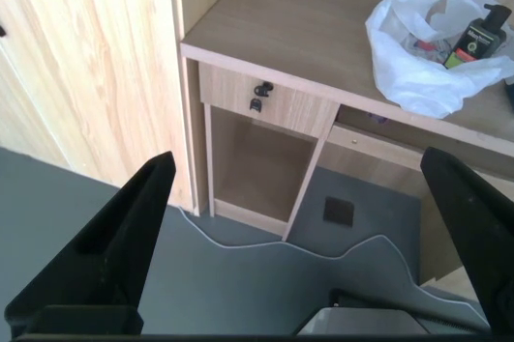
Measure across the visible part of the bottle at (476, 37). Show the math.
Actual size ≈ 6.4 cm
Edge pixels: (466, 29), (493, 50)
Size in the image = √((493 - 466)² + (50 - 29)²) = 34 px
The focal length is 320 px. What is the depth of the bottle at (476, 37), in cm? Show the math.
Distance = focal length × actual size / size in the image = 320 × 6.4 / 34 = 60.2 cm
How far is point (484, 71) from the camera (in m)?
0.541
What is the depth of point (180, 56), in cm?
64.0
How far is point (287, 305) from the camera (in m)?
1.022
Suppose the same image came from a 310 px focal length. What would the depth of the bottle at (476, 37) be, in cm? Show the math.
Distance = focal length × actual size / size in the image = 310 × 6.4 / 34 = 58.4 cm
